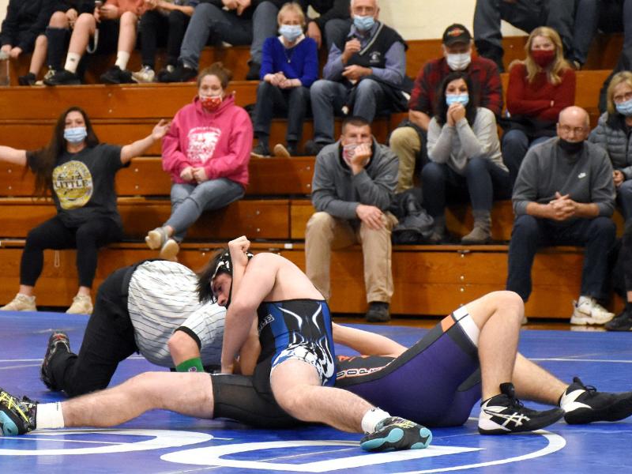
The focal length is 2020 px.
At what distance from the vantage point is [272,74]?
17223 millimetres

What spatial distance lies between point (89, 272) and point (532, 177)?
3.74 m

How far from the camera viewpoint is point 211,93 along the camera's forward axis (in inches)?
644

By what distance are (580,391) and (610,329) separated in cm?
608

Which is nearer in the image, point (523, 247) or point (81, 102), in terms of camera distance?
point (523, 247)

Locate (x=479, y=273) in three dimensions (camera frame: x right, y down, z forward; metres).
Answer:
(1.20, 0.27, 14.86)

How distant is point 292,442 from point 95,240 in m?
9.46

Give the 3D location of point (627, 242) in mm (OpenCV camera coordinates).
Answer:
(2105, 40, 13628)

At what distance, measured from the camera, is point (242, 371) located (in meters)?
7.46

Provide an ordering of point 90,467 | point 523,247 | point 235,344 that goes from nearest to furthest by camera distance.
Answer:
point 90,467
point 235,344
point 523,247

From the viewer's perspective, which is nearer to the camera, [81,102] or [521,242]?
[521,242]

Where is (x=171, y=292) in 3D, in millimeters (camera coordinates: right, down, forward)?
(-614, 237, 8593)

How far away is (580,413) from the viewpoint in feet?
23.8

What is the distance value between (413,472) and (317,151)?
36.8 feet

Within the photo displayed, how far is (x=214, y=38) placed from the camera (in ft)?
64.7

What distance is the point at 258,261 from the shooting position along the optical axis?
24.1 feet

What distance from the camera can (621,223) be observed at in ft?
49.7

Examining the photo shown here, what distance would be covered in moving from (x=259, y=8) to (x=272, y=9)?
136 mm

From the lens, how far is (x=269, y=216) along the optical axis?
16.4 meters

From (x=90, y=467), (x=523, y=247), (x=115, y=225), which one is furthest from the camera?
(x=115, y=225)

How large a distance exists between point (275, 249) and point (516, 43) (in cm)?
399

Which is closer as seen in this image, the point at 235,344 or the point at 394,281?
the point at 235,344

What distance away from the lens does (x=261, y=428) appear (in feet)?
24.2
